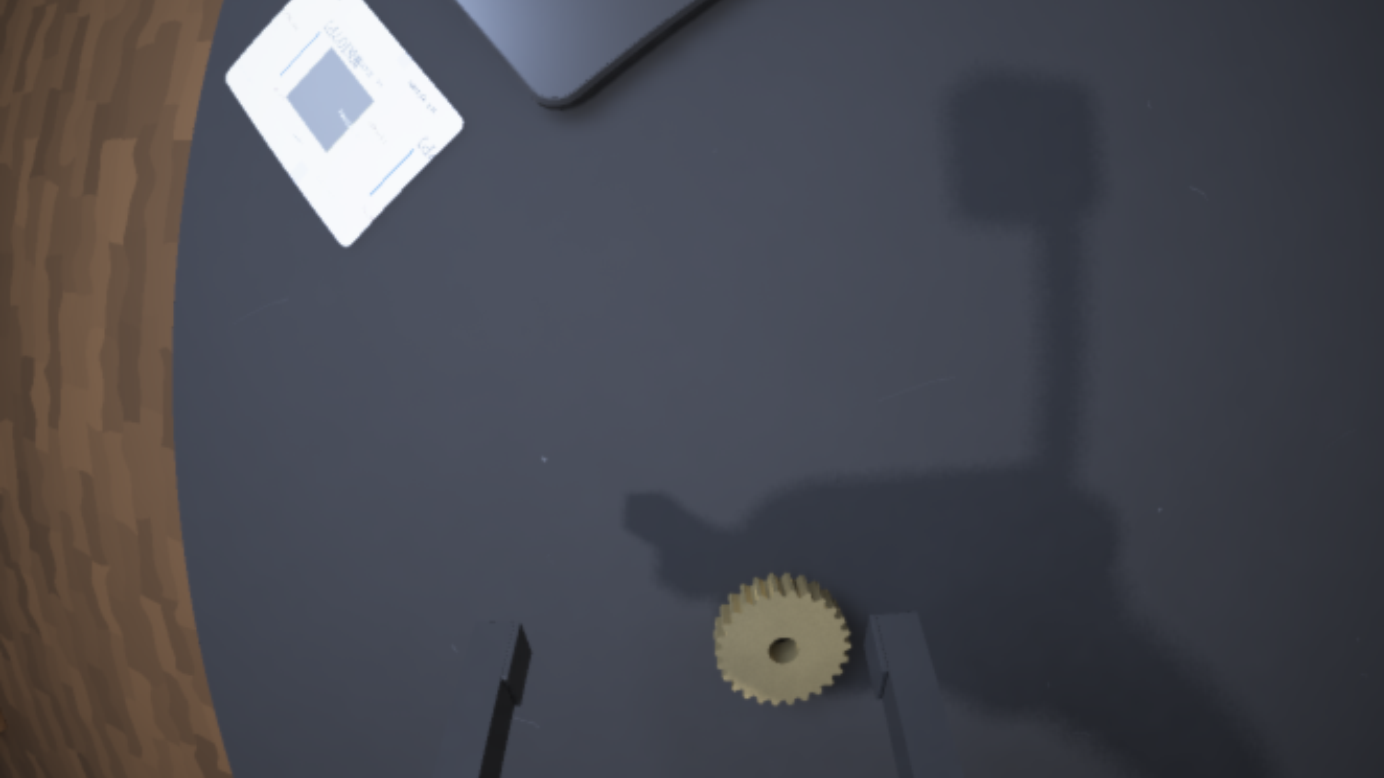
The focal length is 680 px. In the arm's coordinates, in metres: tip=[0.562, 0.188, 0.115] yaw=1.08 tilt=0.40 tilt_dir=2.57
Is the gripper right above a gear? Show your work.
Gear: at (785, 659)
Where the gripper would land: (694, 535)
Error right in the picture: about 0.026 m
Error up in the picture: about -0.040 m
Picture right, in the arm's axes = (cos(yaw), sin(yaw)) = (cos(1.08), sin(1.08)) = (0.471, 0.882)
Picture up, in the arm's axes = (-sin(yaw), cos(yaw)) = (-0.882, 0.471)
Move = error right * picture right + error up * picture up = 0.026 * (0.471, 0.882) + (-0.040) * (-0.882, 0.471) = (0.048, 0.004) m
Target = tip + move = (0.562, 0.188) + (0.048, 0.004) = (0.610, 0.192) m
Distance to move = sqrt(0.048^2 + 0.004^2) = 0.048 m
Lined up (within 0.02 m)? 0.048 >= 0.02, so no
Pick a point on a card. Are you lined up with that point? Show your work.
Card: at (341, 103)
Where the gripper would land: (694, 535)
Error right in the picture: about -0.108 m
Error up in the picture: about 0.138 m
Picture right, in the arm's axes = (cos(yaw), sin(yaw)) = (cos(1.08), sin(1.08)) = (0.471, 0.882)
Picture up, in the arm's axes = (-sin(yaw), cos(yaw)) = (-0.882, 0.471)
Move = error right * picture right + error up * picture up = -0.108 * (0.471, 0.882) + 0.138 * (-0.882, 0.471) = (-0.173, -0.030) m
Target = tip + move = (0.562, 0.188) + (-0.173, -0.030) = (0.389, 0.158) m
Distance to move = sqrt((-0.173)^2 + (-0.030)^2) = 0.176 m
Lined up (within 0.02 m)? 0.176 >= 0.02, so no
